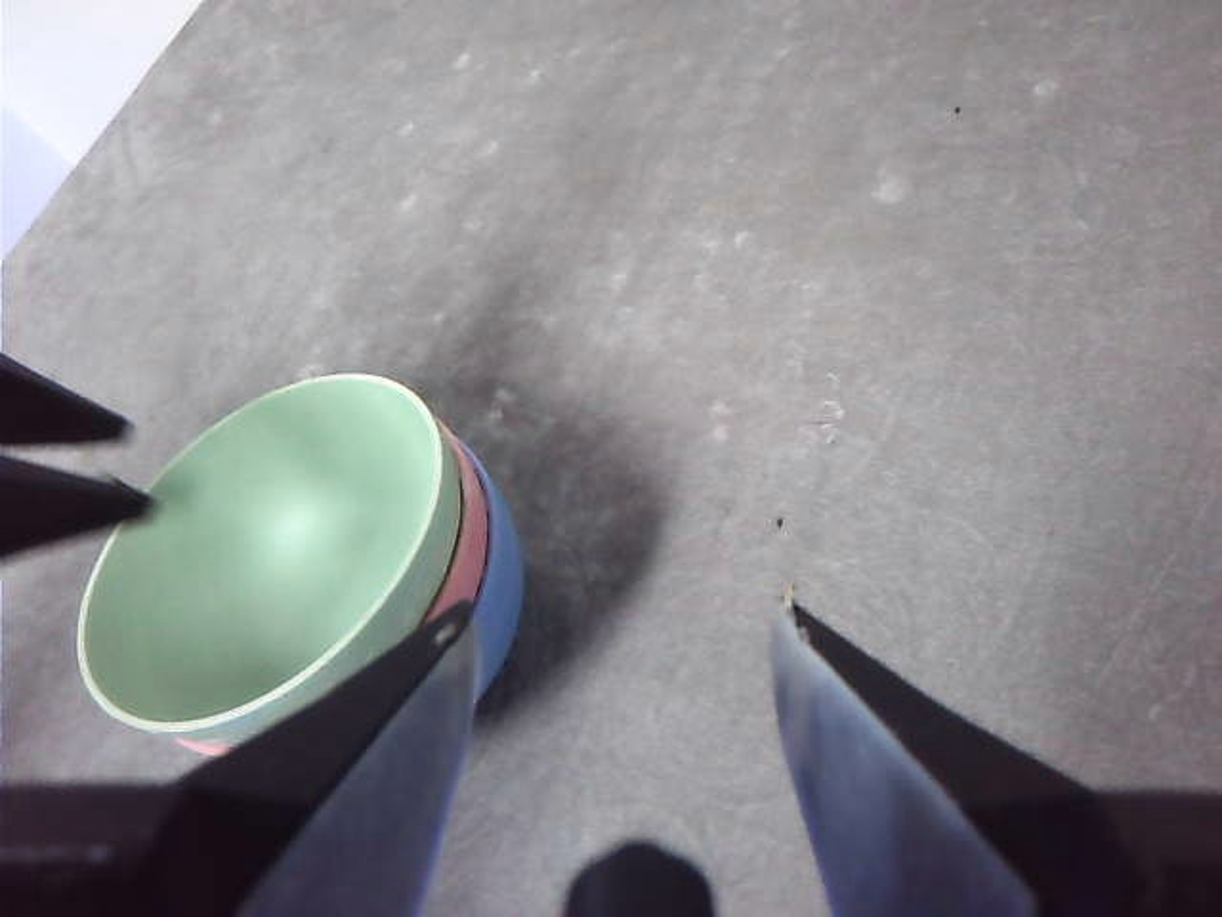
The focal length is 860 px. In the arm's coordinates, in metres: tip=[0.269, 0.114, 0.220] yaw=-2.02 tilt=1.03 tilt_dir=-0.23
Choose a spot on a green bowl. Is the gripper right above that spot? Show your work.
Green bowl: at (270, 554)
Going straight down, the gripper lands at: (827, 873)
Gap right in the image: about -0.215 m
Gap up in the image: about 0.126 m
Image right, in the arm's axes = (cos(yaw), sin(yaw)) = (cos(-2.02), sin(-2.02)) = (-0.434, -0.901)
Image up, in the arm's axes = (-sin(yaw), cos(yaw)) = (0.901, -0.434)
Move = gap right * image right + gap up * image up = -0.215 * (-0.434, -0.901) + 0.126 * (0.901, -0.434) = (0.207, 0.139) m
Target = tip + move = (0.269, 0.114) + (0.207, 0.139) = (0.476, 0.253) m
Distance to move = sqrt(0.207^2 + 0.139^2) = 0.249 m
Lined up (within 0.02 m)? 0.249 >= 0.02, so no
